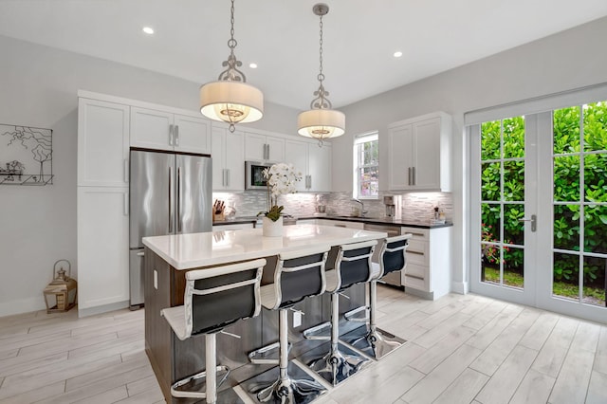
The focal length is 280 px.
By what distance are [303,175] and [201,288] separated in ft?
13.7

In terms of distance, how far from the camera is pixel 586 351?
2426 millimetres

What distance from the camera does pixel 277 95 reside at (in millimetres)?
5008

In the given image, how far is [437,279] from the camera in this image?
3.78 metres

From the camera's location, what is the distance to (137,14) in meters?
2.81

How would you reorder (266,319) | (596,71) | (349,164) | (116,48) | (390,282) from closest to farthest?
(266,319)
(596,71)
(116,48)
(390,282)
(349,164)

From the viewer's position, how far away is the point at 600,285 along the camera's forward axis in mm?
3012

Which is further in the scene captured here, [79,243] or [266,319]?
[79,243]

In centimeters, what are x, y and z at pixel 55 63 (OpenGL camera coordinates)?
(-301, 169, -344)

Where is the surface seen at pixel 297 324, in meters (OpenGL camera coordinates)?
(-0.05, -1.09, -2.53)

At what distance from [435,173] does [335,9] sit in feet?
7.90

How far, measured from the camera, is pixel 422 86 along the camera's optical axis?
436 cm

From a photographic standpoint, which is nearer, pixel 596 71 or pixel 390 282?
pixel 596 71

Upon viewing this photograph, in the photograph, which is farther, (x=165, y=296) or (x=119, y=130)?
(x=119, y=130)

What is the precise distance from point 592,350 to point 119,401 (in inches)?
147

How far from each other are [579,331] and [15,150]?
633 centimetres

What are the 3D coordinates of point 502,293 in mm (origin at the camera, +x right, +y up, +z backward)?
(2585, -1191, -3688)

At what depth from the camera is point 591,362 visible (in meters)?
2.26

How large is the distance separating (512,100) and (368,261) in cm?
293

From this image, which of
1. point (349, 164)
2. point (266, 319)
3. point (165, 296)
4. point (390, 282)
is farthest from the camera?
point (349, 164)

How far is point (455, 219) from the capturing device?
4012 mm

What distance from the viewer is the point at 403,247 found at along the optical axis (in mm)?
2570

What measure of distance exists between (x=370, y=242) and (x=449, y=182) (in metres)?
2.42
